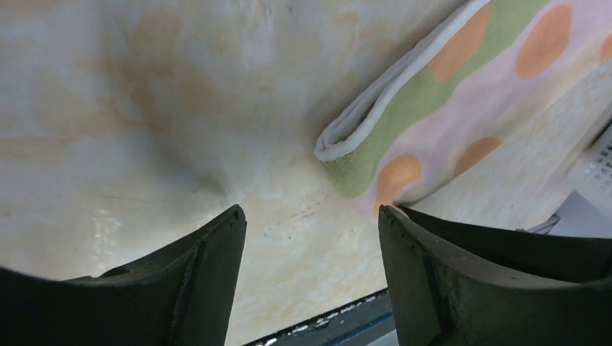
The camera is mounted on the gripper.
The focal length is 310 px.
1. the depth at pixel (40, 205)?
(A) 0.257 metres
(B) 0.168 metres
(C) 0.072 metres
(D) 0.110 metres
D
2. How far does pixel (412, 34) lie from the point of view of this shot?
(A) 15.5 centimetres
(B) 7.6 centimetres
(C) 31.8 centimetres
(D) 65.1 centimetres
A
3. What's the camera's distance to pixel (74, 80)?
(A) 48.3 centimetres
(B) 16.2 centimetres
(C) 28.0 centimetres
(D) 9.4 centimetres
D
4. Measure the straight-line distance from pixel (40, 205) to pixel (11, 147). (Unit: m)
0.024 metres.
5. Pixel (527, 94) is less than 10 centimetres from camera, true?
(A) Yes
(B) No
B
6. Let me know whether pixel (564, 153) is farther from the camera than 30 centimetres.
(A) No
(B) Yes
B
